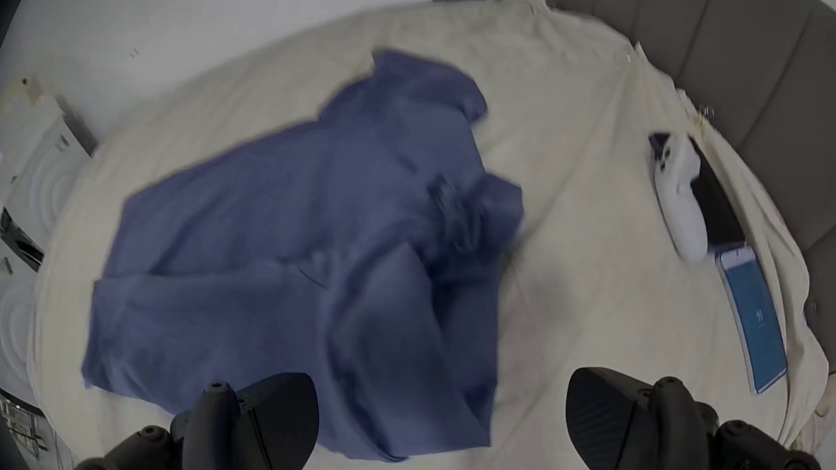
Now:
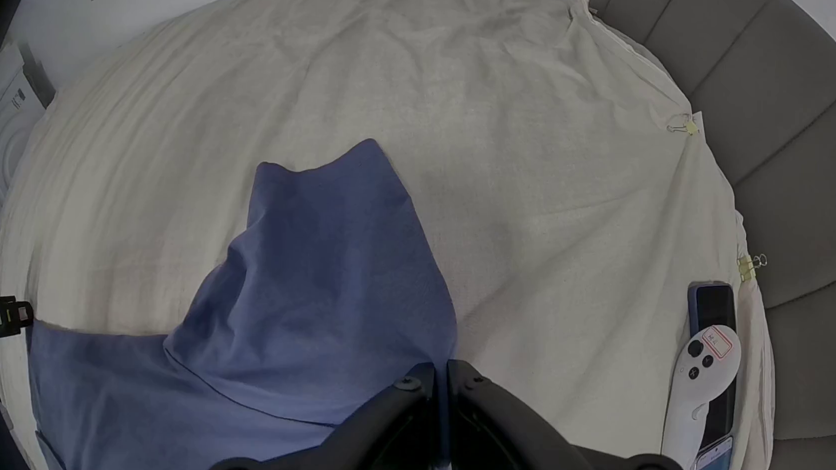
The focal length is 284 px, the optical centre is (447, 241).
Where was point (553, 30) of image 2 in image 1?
[519, 22]
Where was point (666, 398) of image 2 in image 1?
[653, 196]
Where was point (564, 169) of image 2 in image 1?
[531, 84]
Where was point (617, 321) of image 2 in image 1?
[585, 144]
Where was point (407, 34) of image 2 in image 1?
[419, 42]
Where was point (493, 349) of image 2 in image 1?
[502, 158]
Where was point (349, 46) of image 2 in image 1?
hidden
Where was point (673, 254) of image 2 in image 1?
[623, 114]
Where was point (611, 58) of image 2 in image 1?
[564, 29]
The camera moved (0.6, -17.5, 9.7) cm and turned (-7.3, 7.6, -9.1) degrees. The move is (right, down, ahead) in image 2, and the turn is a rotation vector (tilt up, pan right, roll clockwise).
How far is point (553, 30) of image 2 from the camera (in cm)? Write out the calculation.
Match in image 1: (519, 22)
Lens distortion: too large to triangulate
Depth by eye ≈ 34.2 cm
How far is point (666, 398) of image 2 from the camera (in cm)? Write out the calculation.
Match in image 1: (653, 196)
Lens distortion: too large to triangulate
Depth by eye ≈ 16.3 cm
